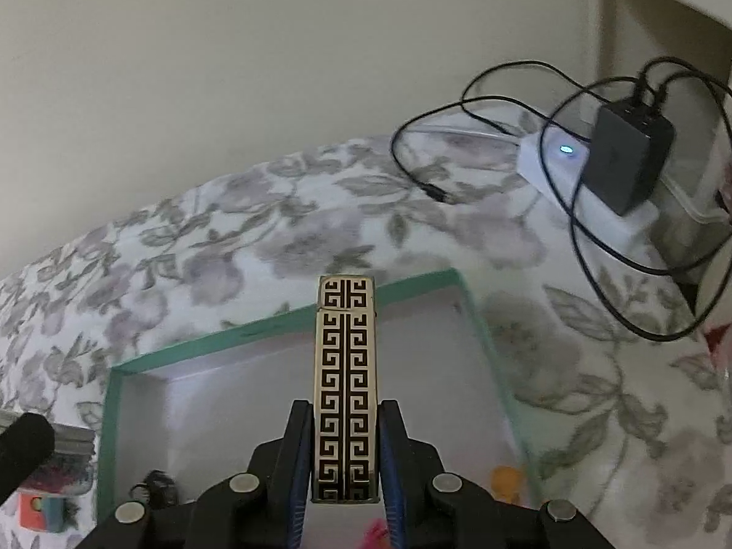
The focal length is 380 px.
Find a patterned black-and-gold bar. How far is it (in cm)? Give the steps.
Pixel: (345, 384)
Edge pixels: (314, 389), (376, 389)
Size in the image = 376 - 314 = 62 px
Real size: about 2.0 cm
Depth = focal length * real size / size in the image = 380 * 2.0 / 62 = 12.3 cm
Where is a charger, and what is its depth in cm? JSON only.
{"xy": [633, 137], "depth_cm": 14.8}
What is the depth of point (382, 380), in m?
0.206
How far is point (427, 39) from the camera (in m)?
0.301
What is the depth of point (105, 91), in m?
0.300
